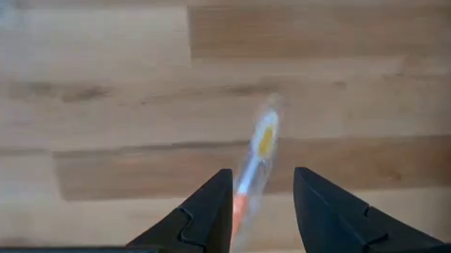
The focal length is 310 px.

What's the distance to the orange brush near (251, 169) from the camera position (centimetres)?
Roughly 21.6 centimeters.
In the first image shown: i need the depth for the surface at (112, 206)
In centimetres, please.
23.3 centimeters.
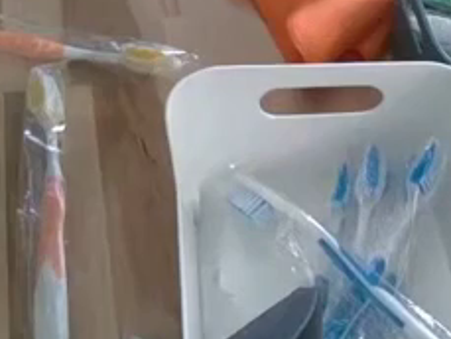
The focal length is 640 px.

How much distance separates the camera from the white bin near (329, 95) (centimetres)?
About 30.9 centimeters from the camera.
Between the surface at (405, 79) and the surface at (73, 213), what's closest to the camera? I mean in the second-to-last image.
The surface at (405, 79) is nearer the lens.
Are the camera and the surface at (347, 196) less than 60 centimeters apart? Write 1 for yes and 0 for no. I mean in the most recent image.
1
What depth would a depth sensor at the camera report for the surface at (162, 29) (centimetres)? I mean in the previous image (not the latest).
It's 18.8 centimeters away.
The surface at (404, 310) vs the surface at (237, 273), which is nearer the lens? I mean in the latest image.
That would be the surface at (404, 310).
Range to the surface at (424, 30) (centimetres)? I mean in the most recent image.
Looks like 30.2 centimeters.
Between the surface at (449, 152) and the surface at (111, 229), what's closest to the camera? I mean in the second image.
I'd say the surface at (449, 152).
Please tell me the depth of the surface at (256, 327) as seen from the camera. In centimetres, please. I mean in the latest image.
About 8.6 centimeters.
